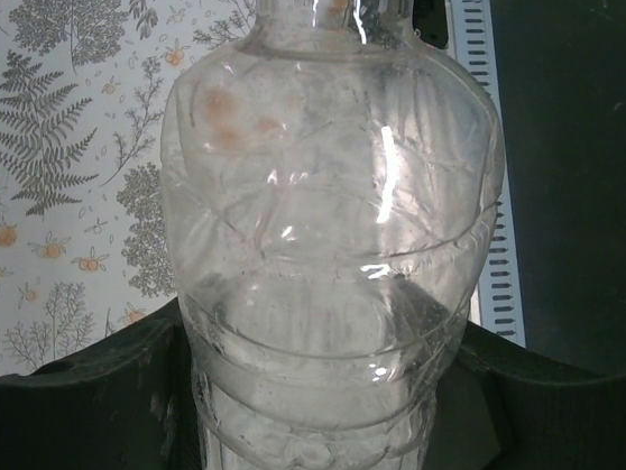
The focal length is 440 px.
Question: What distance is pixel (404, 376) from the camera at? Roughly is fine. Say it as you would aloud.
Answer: Nine centimetres

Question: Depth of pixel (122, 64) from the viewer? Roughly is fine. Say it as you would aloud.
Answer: Forty-one centimetres

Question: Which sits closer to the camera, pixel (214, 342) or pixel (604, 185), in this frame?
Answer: Pixel (214, 342)

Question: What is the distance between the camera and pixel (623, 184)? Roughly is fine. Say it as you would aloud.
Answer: Forty-three centimetres

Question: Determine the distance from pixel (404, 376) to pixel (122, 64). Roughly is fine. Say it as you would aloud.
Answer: Forty-two centimetres

